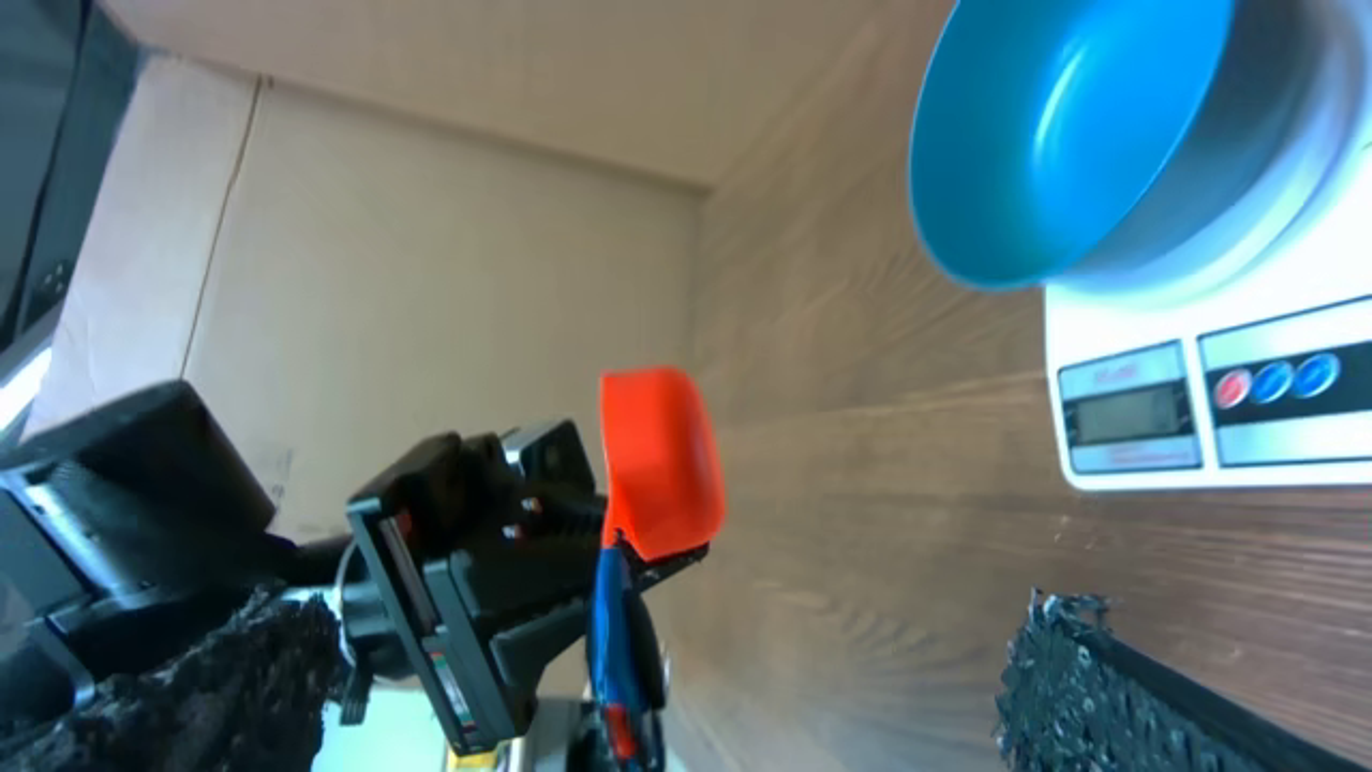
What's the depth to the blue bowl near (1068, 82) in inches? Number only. 13.4
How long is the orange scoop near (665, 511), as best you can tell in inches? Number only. 2.3
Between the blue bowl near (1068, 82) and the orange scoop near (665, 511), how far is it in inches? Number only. 11.9
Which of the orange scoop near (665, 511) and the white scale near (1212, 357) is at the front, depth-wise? orange scoop
